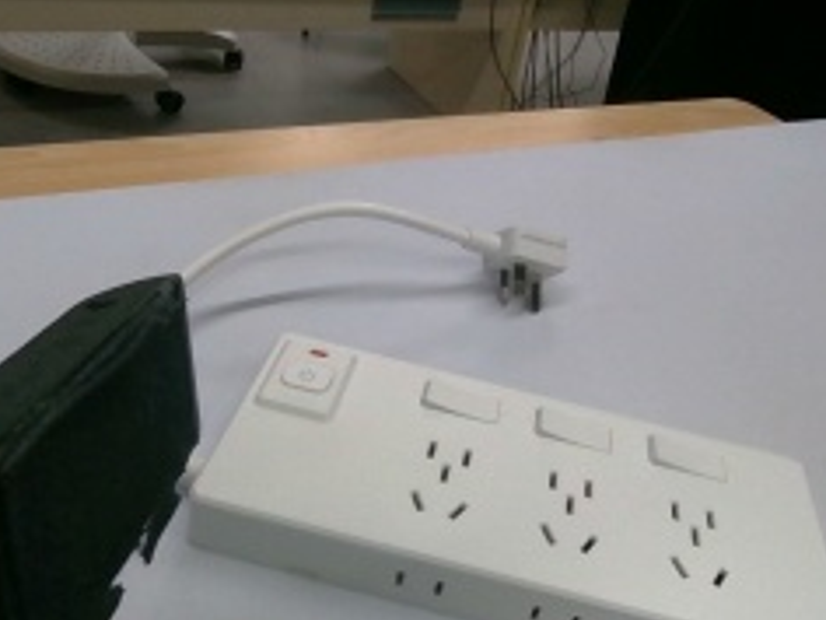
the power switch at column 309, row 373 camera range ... 0.286 m
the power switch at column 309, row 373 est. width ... 0.026 m
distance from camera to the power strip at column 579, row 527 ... 0.254 m
